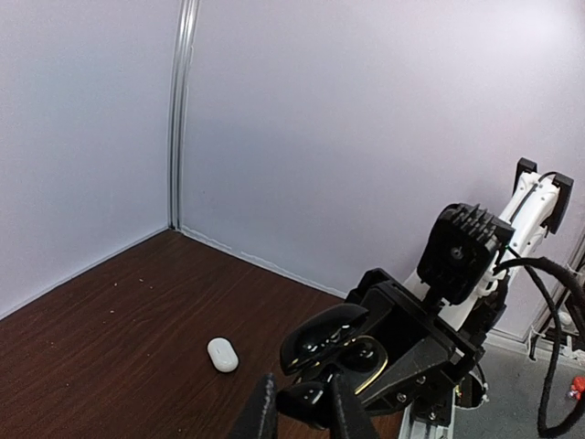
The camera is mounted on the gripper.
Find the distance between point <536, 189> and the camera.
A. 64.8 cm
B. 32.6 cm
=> B
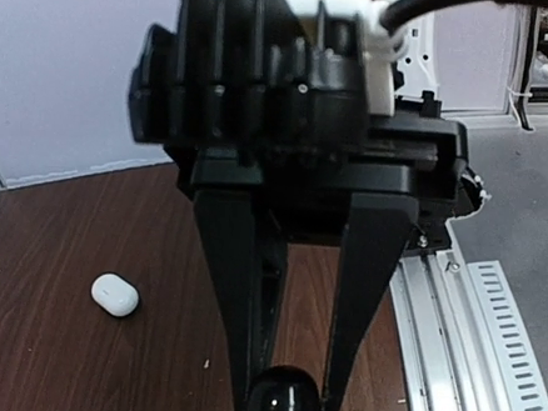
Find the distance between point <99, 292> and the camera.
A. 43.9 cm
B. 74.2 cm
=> A
